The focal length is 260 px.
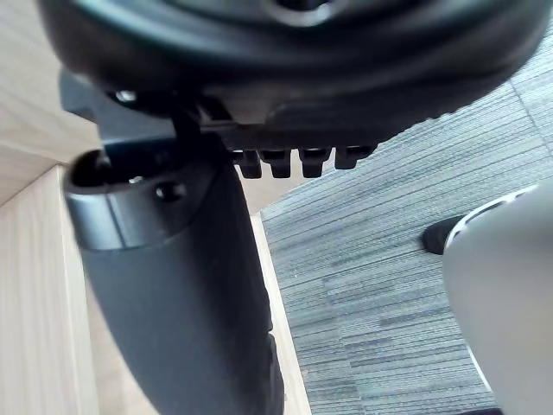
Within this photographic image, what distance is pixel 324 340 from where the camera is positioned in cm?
58.4

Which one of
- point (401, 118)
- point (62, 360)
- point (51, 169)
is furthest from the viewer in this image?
point (51, 169)

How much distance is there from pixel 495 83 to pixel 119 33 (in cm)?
6.7

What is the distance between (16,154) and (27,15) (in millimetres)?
139

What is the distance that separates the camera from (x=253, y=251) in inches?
2.85

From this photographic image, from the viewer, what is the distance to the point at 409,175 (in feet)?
1.812

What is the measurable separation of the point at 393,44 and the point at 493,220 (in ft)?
0.718

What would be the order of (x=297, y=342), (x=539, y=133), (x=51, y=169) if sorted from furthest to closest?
1. (x=297, y=342)
2. (x=539, y=133)
3. (x=51, y=169)

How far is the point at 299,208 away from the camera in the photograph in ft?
2.116

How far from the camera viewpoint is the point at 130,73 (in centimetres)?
4.4

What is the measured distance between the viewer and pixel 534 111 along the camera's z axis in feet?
1.572

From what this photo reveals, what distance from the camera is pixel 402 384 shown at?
515 millimetres

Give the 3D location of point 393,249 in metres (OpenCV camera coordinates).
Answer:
(0.233, 0.082, 0.548)

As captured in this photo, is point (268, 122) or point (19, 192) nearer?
point (268, 122)

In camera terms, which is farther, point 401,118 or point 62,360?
point 62,360

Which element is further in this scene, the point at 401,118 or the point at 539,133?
the point at 539,133

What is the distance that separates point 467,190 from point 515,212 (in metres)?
0.374

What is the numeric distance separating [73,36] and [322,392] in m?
0.694

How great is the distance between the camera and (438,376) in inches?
19.39

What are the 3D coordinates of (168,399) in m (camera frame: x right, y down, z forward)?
(-0.027, 0.045, 0.062)

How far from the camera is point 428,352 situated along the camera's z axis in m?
0.504

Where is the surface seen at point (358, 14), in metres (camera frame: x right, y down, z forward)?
(0.011, -0.029, 0.039)

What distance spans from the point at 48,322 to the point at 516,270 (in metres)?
0.396
